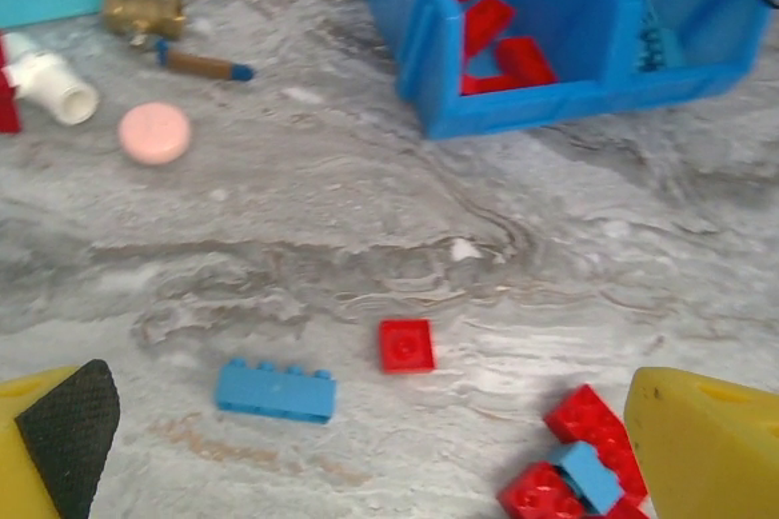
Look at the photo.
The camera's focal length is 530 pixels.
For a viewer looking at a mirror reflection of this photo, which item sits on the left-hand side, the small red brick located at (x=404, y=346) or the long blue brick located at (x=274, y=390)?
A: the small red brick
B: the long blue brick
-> A: the small red brick
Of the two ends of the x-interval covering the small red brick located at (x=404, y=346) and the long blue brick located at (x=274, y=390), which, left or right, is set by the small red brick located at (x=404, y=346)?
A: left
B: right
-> B: right
